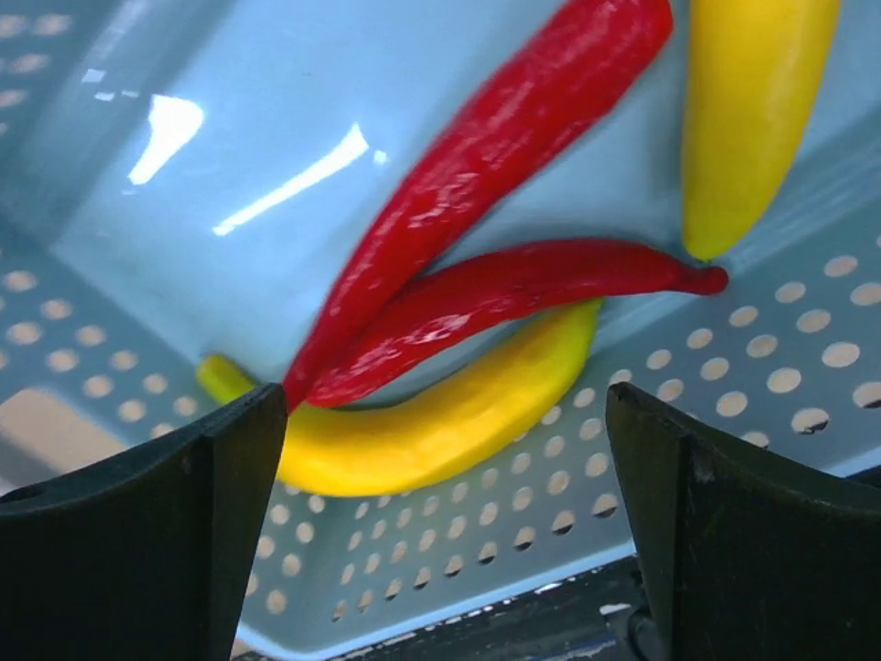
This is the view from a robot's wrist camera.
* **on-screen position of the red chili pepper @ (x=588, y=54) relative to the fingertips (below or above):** above
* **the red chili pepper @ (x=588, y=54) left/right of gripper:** right
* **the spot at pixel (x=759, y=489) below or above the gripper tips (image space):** below
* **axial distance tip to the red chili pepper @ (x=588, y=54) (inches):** 2.3
